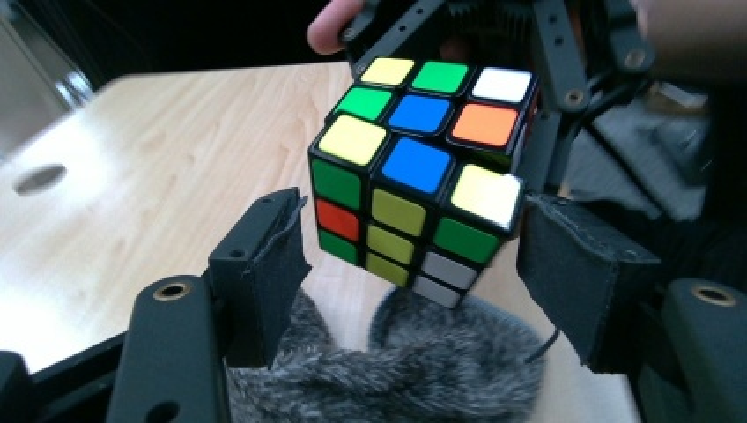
Prompt: In the robot's view, is the cube at (423, 166) narrower than 0.03 meters?
Response: No.

Prompt: From the cube at (423, 166) to the furry cloth at (397, 371): what is the 3D move in camera-relative left/right, up/down and forward/back? No need to be exact.
Response: Left 0.00 meters, down 0.08 meters, forward 0.04 meters.

